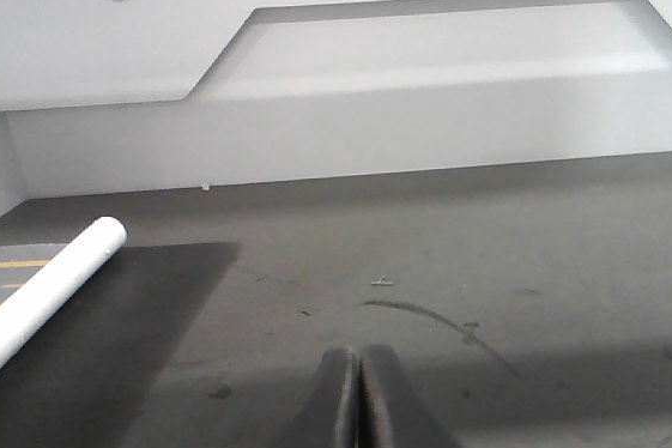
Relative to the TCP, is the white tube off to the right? No
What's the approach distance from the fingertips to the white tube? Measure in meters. 0.314 metres
